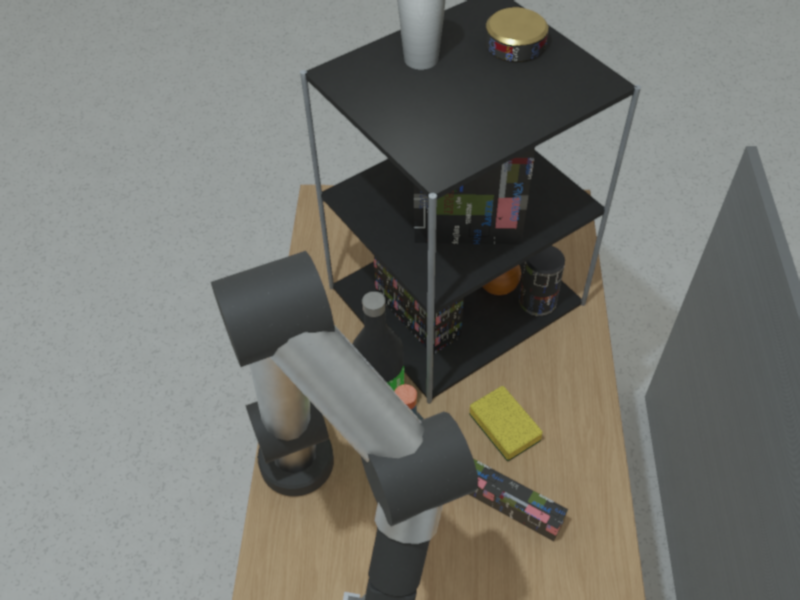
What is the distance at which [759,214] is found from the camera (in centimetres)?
150.8

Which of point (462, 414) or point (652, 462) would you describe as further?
point (652, 462)

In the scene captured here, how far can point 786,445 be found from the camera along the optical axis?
53.97 inches

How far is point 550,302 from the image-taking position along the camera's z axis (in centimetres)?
144.1

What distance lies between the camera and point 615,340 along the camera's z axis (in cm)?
241.2

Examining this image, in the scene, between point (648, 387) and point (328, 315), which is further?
point (648, 387)

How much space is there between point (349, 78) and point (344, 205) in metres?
0.234

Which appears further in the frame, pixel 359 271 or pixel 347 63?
pixel 359 271

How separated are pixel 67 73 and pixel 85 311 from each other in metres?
1.198

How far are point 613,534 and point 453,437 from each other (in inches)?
20.31

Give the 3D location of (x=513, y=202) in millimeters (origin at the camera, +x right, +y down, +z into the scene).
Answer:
(161, -139, 1192)

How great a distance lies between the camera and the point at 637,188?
2786 mm

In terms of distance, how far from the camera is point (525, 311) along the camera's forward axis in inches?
58.12

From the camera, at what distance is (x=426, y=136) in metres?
1.069

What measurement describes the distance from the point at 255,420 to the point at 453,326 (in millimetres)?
393

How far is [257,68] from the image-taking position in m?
3.220

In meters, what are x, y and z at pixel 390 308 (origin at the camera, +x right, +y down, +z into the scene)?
(-0.017, 0.015, 1.477)

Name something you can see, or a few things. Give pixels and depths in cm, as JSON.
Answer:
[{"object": "can", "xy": [542, 281], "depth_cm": 139.0}, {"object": "sponge", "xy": [505, 423], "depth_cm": 131.7}]
